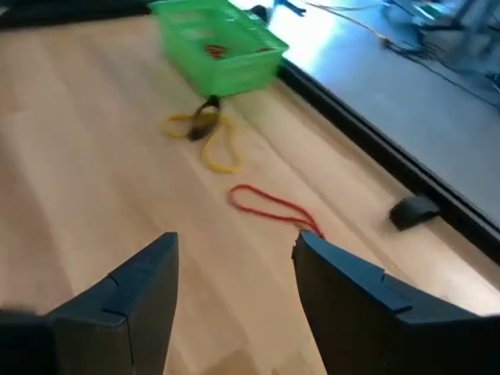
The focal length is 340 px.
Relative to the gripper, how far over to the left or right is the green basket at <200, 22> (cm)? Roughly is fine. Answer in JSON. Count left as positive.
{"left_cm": 2}
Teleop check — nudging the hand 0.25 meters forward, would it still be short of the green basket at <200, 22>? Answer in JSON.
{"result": true}
